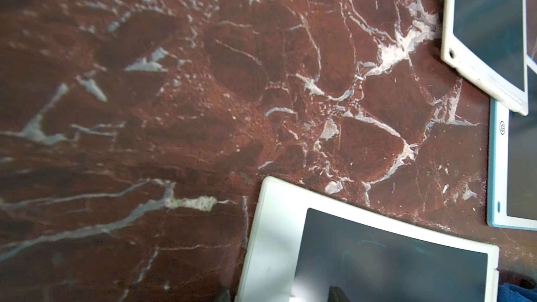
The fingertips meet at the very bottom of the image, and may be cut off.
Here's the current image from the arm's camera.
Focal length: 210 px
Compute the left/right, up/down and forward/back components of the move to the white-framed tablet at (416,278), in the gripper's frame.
Go 99 mm right, 44 mm down and 44 mm forward.
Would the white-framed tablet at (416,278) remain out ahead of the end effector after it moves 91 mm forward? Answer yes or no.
no
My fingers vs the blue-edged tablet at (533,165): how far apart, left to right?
303 mm right.
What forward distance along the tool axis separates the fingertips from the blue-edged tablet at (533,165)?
Roughly 169 mm.
